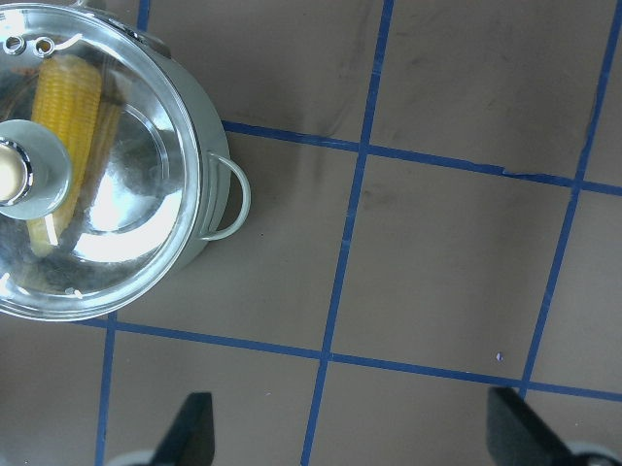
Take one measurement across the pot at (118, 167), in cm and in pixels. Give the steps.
Physical size ≈ 21.9 cm
Edge pixels: (125, 24), (125, 305)
Size in the image = 305 - 24 = 281 px
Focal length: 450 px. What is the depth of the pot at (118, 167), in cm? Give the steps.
Distance from the camera = focal length × physical size / size in the image = 450 × 21.9 / 281 = 35.1 cm
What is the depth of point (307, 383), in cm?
51.9
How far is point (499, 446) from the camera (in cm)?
12.8
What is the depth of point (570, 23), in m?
0.46
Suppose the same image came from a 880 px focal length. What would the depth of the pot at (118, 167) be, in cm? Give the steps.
Distance from the camera = focal length × physical size / size in the image = 880 × 21.9 / 281 = 68.6 cm
